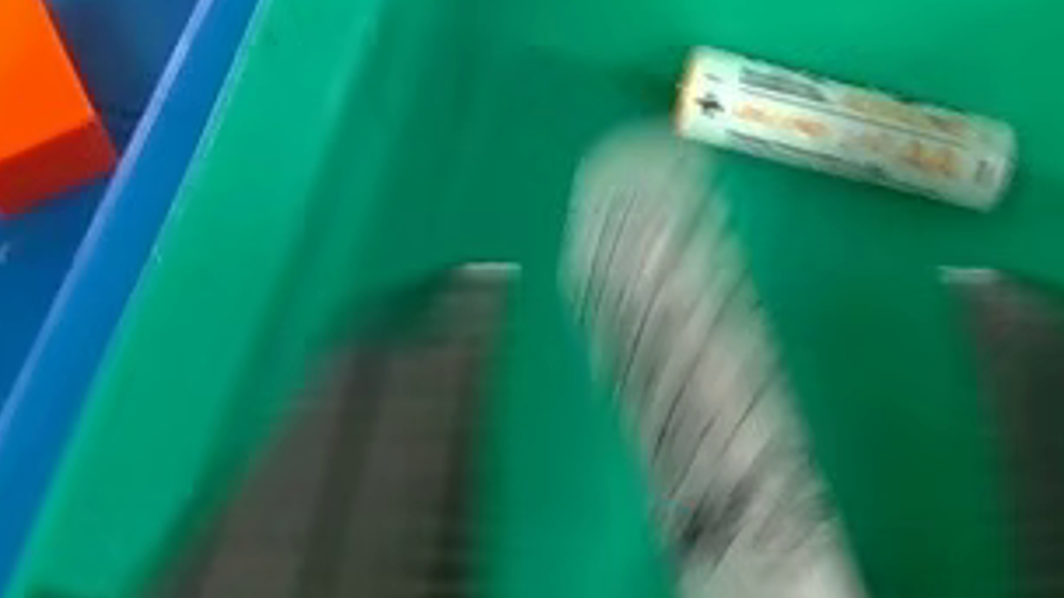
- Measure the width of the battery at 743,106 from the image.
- I'd put it at 12 millimetres.
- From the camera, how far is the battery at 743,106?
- I'd say 193 millimetres.
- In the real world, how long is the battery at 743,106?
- Roughly 47 millimetres at its longest.
